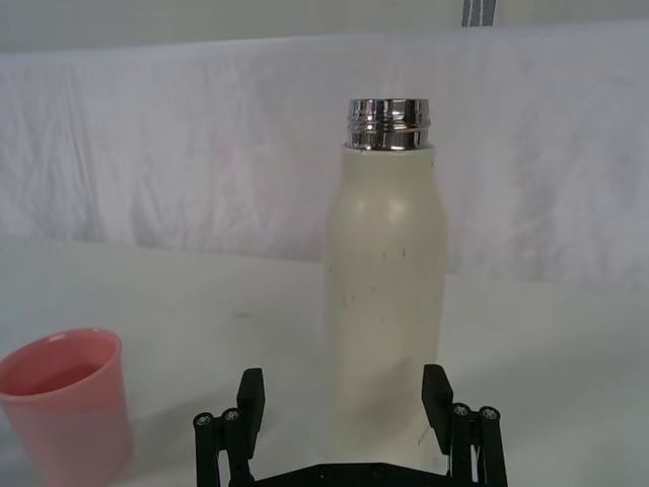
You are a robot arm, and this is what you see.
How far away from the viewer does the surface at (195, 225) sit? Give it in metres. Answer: 0.696 m
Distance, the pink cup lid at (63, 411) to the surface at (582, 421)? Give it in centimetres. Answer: 34.7 cm
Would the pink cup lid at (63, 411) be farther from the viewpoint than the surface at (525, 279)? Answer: no
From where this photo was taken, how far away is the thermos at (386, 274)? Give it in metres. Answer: 0.189 m
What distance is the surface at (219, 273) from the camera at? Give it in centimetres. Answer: 56.6 cm
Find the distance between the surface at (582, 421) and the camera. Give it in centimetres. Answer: 29.7 cm
